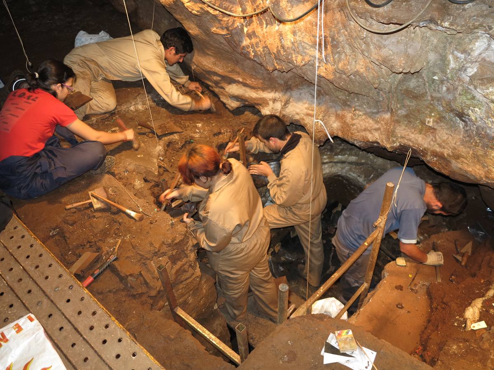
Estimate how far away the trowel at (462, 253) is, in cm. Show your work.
Edges: (454, 257), (472, 242)
Real size ≈ 25.6 cm
Size in pixels = √((472 - 454)² + (257 - 242)²) = 23 px
Focal length ≈ 370 px
Distance = focal length · real size / size in pixels = 370 · 25.6 / 23 = 411.8 cm
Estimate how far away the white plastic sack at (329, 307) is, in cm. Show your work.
Edges: (311, 306), (347, 313)
Real size ≈ 39.7 cm
Size in pixels = √((347 - 311)² + (313 - 306)²) = 37 px
Distance = focal length · real size / size in pixels = 370 · 39.7 / 37 = 397.0 cm
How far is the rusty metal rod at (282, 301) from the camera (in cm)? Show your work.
Edges: (283, 283), (282, 323)
Real size ≈ 29.2 cm
Size in pixels = √((283 - 282)² + (323 - 283)²) = 40 px
Distance = focal length · real size / size in pixels = 370 · 29.2 / 40 = 270.1 cm
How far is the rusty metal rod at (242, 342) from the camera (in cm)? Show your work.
Edges: (239, 323), (245, 360)
Real size ≈ 26.6 cm
Size in pixels = √((245 - 239)² + (360 - 323)²) = 37 px
Distance = focal length · real size / size in pixels = 370 · 26.6 / 37 = 266.0 cm
